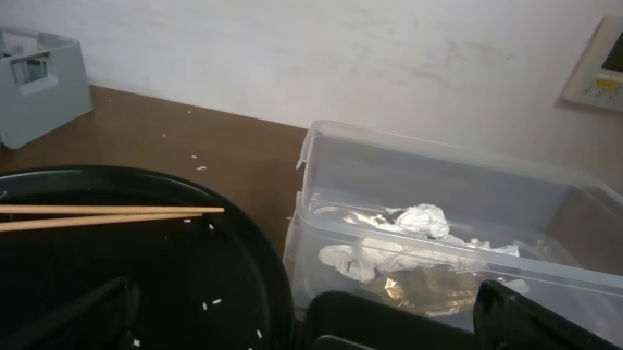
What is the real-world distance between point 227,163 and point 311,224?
269 millimetres

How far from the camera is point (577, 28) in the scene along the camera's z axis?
0.504 meters

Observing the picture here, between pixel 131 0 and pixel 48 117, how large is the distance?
232mm

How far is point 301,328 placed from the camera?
0.270 metres

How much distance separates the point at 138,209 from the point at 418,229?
29.6cm

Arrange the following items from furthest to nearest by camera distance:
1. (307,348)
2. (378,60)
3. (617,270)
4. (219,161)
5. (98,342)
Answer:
(378,60) → (219,161) → (617,270) → (307,348) → (98,342)

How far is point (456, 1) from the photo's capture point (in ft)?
1.655

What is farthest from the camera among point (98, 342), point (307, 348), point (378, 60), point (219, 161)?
point (378, 60)

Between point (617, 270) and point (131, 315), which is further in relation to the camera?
point (617, 270)

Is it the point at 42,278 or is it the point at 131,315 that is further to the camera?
the point at 42,278

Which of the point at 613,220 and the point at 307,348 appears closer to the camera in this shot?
the point at 307,348

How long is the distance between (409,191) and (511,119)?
0.948 feet

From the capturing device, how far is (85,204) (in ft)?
1.164

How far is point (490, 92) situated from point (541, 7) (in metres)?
0.133

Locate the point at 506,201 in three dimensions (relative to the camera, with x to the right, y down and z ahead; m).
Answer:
(0.230, 0.031, 0.421)

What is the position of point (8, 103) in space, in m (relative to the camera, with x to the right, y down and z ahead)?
(-0.356, -0.084, 0.401)

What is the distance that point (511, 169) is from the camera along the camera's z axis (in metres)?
0.399

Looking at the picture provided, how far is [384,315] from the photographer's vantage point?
0.268 m

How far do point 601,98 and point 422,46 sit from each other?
286mm

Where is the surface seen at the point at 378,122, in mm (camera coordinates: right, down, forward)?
(116, -92, 612)

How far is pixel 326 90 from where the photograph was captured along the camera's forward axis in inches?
23.37

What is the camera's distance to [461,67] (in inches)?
21.67

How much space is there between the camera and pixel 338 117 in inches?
24.22
